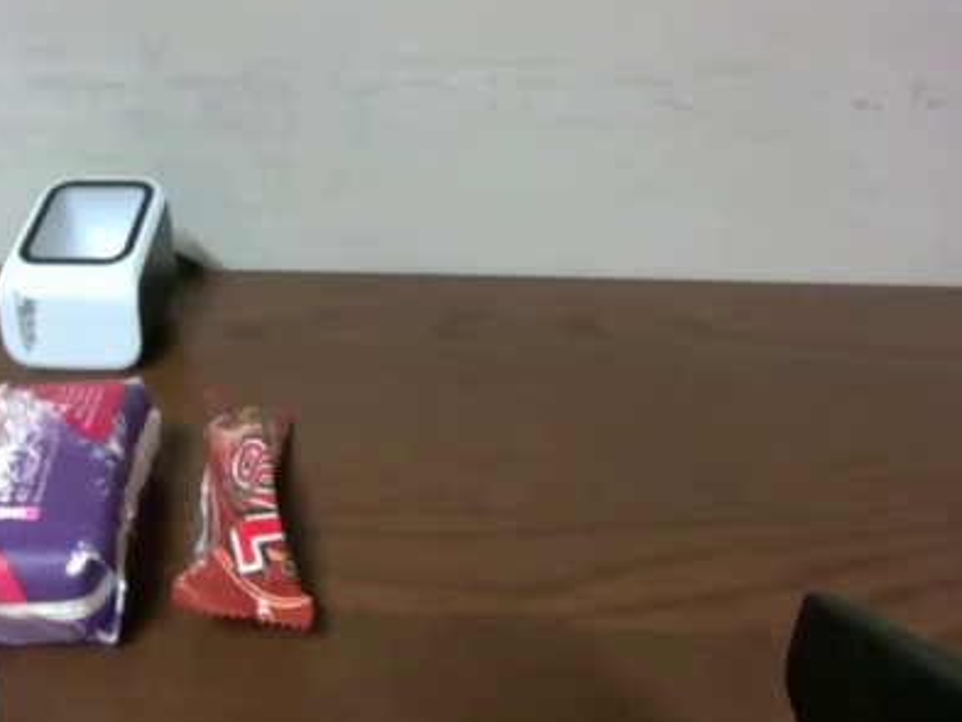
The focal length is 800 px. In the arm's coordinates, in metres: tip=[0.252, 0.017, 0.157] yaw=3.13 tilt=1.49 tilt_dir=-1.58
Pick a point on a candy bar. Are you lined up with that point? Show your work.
Candy bar: pixel (248, 524)
Going straight down, the gripper lands: below the image
Offset right in the image ≈ -0.053 m
Offset up in the image ≈ 0.181 m
Image right, in the arm's axes = (cos(yaw), sin(yaw)) = (cos(3.13), sin(3.13)) = (-1.000, 0.012)
Image up, in the arm's axes = (-sin(yaw), cos(yaw)) = (-0.012, -1.000)
Move = offset right · image right + offset up · image up = -0.053 · (-1.000, 0.012) + 0.181 · (-0.012, -1.000) = (0.051, -0.182) m
Target = tip + move = (0.252, 0.017) + (0.051, -0.182) = (0.303, -0.165) m
Distance to move = √(0.051² + (-0.182)²) = 0.189 m
Lined up (within 0.02 m)? 0.189 ≥ 0.02, so no
